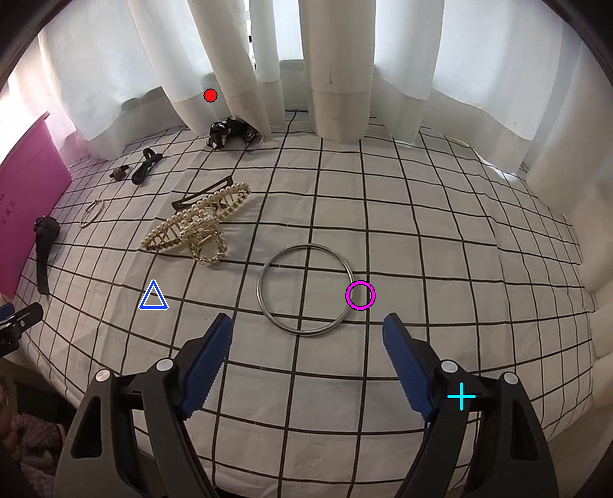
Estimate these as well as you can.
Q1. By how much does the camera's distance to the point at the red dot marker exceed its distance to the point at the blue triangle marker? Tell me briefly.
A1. 4.3 inches behind.

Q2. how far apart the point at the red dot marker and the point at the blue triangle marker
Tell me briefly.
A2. Best guess: 12.3 inches.

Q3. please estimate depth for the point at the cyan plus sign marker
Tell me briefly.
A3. The point at the cyan plus sign marker sits about 2.1 inches away.

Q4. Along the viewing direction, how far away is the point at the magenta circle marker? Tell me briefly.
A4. It's roughly 6.6 inches from the lens.

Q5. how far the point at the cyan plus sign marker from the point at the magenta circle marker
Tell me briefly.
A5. That's roughly 4.5 inches.

